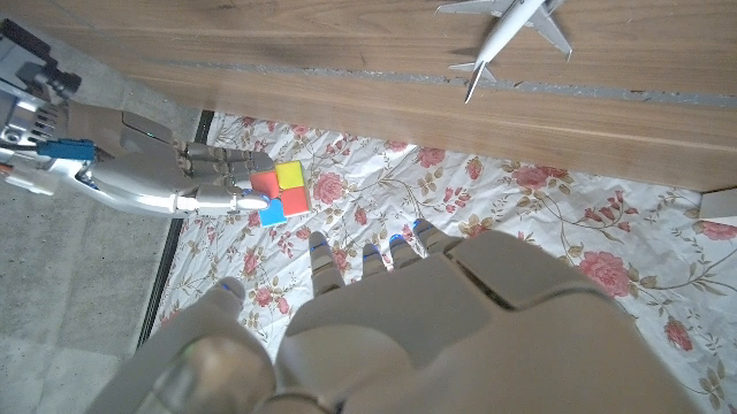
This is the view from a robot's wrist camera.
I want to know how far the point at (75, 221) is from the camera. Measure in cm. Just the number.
71.3
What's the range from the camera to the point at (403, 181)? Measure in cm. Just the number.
61.4
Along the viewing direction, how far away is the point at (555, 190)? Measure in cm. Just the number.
50.4
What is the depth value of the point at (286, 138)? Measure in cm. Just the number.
74.7
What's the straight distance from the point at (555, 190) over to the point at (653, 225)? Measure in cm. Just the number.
15.9
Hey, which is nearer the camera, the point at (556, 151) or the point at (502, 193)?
point at (556, 151)
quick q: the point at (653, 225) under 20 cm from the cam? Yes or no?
No
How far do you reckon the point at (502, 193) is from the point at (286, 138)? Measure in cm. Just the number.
57.7
